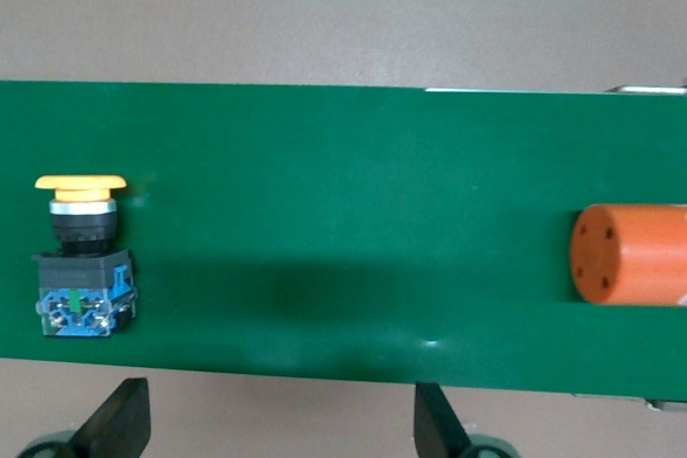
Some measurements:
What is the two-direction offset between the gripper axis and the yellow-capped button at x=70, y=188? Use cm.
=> 10.5 cm to the left, 7.2 cm up
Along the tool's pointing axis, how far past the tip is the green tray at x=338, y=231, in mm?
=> 69 mm
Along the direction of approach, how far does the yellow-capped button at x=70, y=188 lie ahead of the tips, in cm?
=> 5.9 cm
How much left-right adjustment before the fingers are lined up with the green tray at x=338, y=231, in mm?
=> 22 mm to the right
